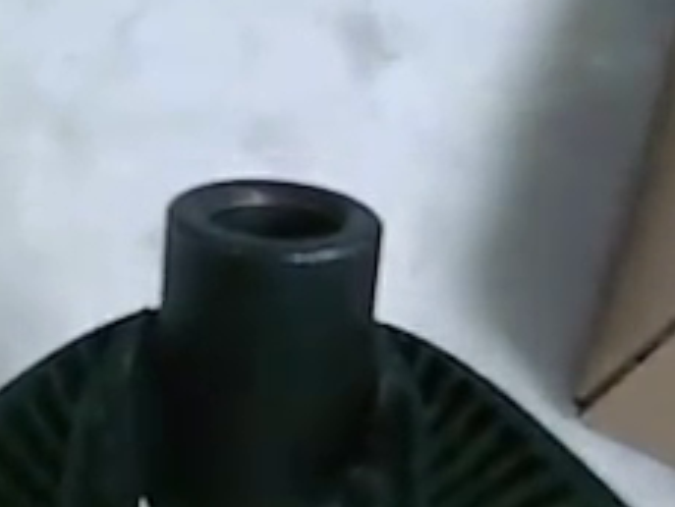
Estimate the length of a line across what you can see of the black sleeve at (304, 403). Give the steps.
Actual size ≈ 2.4 cm
Opposite edges: (142, 403), (405, 403)
Size in pixels = 405 - 142 = 263 px
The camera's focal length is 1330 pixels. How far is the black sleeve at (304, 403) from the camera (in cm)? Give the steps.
Distance = focal length · actual size / size in pixels = 1330 · 2.4 / 263 = 12.1 cm
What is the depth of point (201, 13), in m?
0.241
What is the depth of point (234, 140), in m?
0.227
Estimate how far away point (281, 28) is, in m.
0.243
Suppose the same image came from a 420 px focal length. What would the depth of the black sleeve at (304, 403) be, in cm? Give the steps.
Distance = focal length · actual size / size in pixels = 420 · 2.4 / 263 = 3.8 cm
